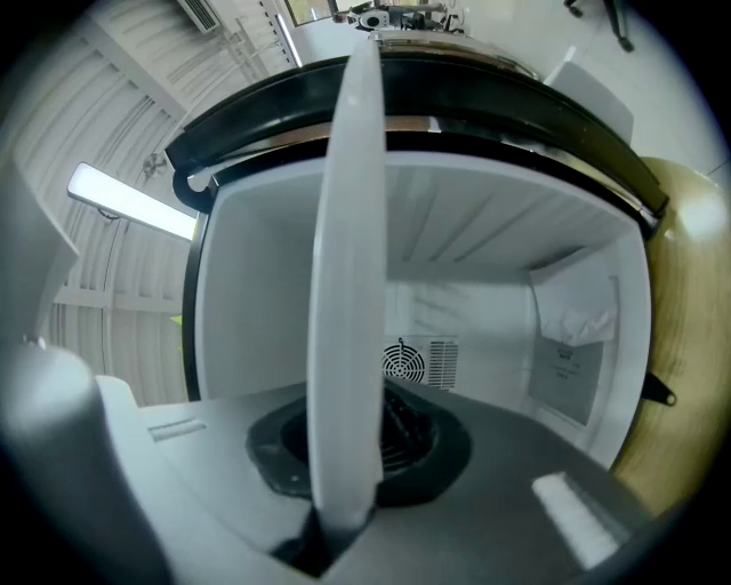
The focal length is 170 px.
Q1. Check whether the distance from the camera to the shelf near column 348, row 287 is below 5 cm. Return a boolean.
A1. False

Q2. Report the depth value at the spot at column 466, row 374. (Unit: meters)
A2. Around 0.19 m

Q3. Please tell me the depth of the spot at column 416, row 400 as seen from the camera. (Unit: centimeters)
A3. Around 7 cm

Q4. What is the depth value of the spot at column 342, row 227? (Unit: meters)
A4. Around 0.06 m

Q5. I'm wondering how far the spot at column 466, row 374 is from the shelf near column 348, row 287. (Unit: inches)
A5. Around 9 in

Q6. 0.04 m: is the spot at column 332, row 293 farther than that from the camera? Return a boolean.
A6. True

